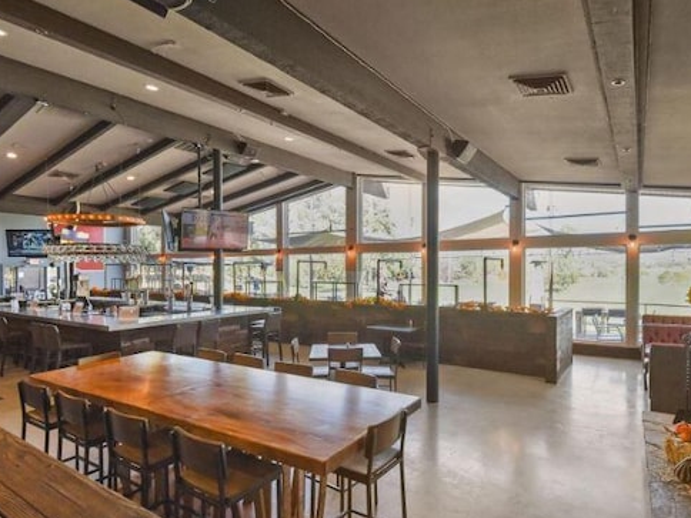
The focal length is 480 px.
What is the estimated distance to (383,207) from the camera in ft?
40.1

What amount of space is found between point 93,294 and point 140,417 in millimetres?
11912

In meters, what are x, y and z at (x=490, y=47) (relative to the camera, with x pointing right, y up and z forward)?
(1.02, 1.48, 3.38)

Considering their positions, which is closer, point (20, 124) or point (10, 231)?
point (20, 124)

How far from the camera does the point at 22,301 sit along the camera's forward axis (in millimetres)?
8539

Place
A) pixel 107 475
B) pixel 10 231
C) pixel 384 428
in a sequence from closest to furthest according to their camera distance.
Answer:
pixel 384 428 < pixel 107 475 < pixel 10 231

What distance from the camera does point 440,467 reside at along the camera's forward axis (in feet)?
12.7

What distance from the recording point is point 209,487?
2.34 meters

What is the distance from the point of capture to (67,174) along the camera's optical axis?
420 inches

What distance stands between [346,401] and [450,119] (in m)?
3.61

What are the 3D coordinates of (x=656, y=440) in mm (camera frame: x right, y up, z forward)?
(1948, -1138, 3005)

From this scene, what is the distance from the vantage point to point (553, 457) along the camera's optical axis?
411 centimetres

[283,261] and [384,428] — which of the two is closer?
[384,428]

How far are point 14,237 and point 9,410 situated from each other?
8.91 m

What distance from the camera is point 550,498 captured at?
3.38 metres

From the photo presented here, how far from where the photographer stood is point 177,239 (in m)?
7.41

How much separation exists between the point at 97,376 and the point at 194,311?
4.49 m

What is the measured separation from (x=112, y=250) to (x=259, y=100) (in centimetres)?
467

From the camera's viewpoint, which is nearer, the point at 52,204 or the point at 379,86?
the point at 379,86

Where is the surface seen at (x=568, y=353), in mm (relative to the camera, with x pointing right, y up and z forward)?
(3660, -1545, 7855)

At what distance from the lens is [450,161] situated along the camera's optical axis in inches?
249

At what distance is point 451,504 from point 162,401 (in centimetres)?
205

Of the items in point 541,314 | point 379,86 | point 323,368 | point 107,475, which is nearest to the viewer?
point 107,475
